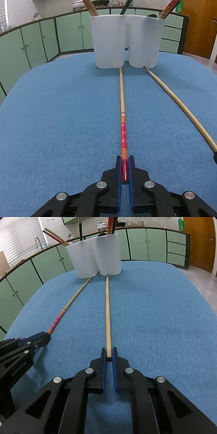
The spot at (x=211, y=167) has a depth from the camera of 4.1 inches.
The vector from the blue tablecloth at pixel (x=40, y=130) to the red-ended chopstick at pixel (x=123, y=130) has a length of 4.6 inches.
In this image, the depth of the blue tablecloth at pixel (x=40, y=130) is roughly 6.5 inches.
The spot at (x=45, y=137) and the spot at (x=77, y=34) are 86.9 inches apart.
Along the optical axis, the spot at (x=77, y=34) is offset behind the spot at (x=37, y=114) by 66.9 inches.
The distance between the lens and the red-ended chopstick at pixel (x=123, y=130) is 5.9 inches.
